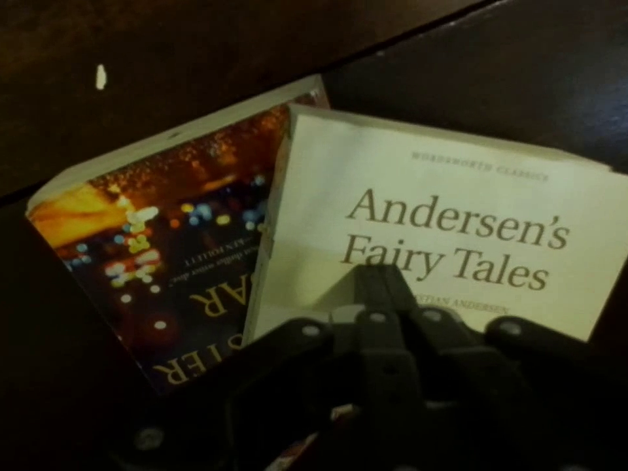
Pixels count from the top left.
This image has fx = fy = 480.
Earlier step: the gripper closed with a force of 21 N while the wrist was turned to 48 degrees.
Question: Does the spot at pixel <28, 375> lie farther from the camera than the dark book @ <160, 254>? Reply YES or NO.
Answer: YES

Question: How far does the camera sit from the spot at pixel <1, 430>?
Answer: 23.0cm

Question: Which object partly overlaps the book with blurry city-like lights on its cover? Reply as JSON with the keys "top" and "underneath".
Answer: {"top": "light-coloured book", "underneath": "book with blurry lights on its cover"}

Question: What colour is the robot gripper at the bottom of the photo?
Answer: Black

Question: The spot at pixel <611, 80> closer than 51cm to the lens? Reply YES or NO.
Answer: YES

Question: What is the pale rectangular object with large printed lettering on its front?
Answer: It is a paperback book titled Andersen's Fairy Tales.

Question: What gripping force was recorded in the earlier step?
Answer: 21 N

